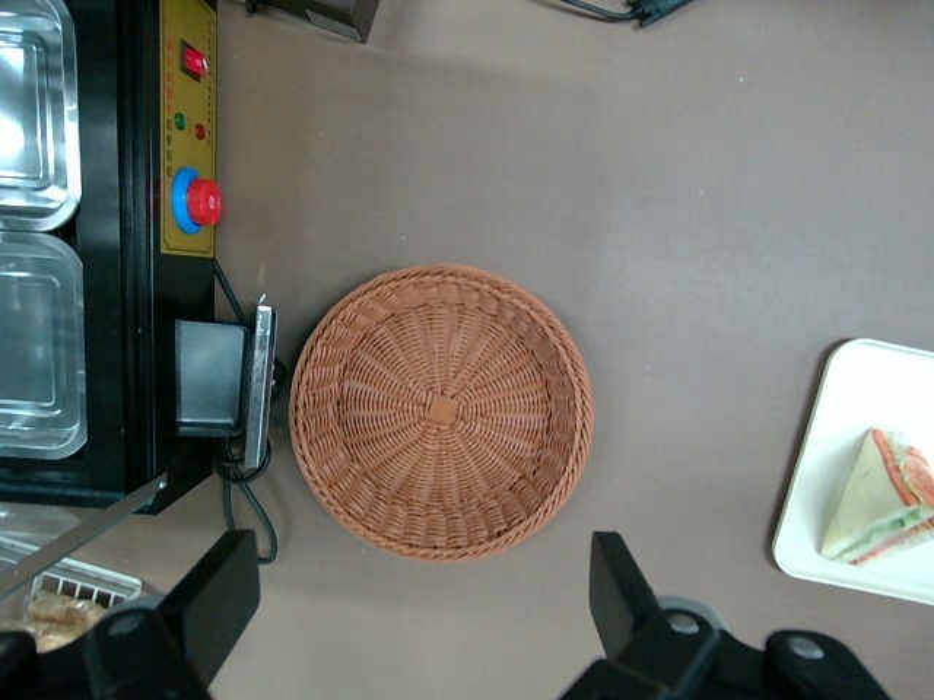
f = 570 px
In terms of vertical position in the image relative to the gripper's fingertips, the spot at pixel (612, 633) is further down.
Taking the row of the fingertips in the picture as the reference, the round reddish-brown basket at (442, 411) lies above it.
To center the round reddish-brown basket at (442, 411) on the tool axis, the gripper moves 1.4 centimetres to the left and 7.2 centimetres down.
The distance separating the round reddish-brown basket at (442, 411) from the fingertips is 41.7 centimetres.
